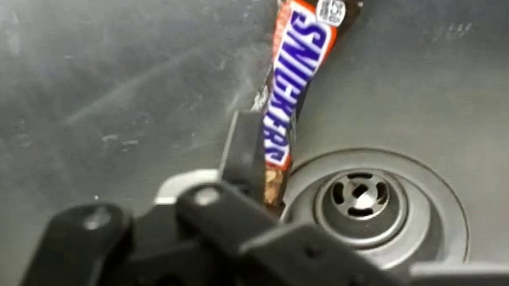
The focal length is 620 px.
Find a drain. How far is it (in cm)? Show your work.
Position in the image: (367, 193)
Opposite edges: (300, 166), (466, 247)
Size in pixels = √((466 - 300)² + (247 - 166)²) = 185 px
Actual size ≈ 10.1 cm
Distance = focal length · actual size / size in pixels = 620 · 10.1 / 185 = 33.8 cm
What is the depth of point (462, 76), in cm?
29.9
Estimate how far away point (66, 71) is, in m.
0.298
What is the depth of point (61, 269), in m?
0.094
